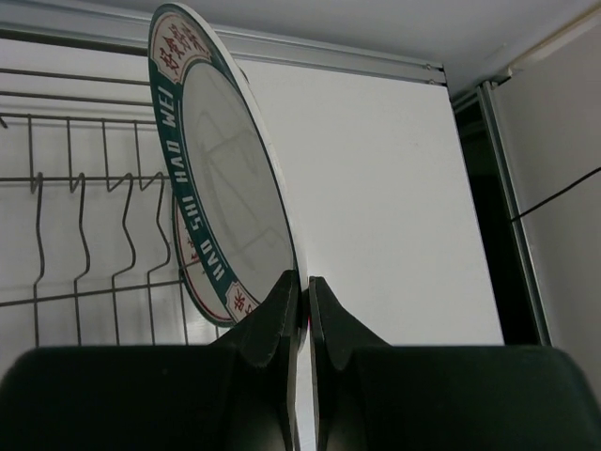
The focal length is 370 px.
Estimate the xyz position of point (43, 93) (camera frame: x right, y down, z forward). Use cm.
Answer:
(-26.2, -13.6, 36.3)

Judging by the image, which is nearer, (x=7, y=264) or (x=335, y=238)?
(x=7, y=264)

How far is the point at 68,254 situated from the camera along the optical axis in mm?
346

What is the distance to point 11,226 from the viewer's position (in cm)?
33.2

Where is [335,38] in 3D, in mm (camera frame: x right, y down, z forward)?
(43, -291, 559)

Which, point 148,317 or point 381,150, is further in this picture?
point 381,150

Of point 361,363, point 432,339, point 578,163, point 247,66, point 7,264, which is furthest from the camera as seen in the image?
point 578,163

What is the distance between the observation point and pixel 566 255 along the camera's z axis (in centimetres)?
68.7

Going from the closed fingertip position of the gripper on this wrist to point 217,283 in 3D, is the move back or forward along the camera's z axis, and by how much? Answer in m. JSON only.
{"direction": "forward", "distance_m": 0.097}

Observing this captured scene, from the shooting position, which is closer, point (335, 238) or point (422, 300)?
point (335, 238)

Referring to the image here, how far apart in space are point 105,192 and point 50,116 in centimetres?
9.1

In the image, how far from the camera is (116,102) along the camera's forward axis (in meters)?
0.39

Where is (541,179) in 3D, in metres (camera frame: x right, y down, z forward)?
(0.460, -0.098, 0.719)

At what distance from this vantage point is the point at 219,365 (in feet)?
0.12

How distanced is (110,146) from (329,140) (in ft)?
0.88

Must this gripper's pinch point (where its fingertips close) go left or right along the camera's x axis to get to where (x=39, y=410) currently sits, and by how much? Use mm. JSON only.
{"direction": "left", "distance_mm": 19}

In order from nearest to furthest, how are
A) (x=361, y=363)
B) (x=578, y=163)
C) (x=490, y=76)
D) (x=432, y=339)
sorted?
1. (x=361, y=363)
2. (x=432, y=339)
3. (x=578, y=163)
4. (x=490, y=76)

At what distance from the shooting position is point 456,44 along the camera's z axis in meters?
0.65

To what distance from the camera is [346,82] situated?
53.9 centimetres

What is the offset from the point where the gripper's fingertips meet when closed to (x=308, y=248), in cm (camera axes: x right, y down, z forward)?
(0.4, 0.1, 30.9)

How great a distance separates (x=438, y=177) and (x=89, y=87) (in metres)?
0.48

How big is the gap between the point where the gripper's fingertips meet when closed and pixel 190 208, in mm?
134

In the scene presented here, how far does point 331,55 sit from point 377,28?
88 millimetres

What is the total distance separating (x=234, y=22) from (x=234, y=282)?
0.40 meters

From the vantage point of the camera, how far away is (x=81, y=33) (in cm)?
39.1

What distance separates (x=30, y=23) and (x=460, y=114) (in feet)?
2.64

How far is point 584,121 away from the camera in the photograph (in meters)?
0.65
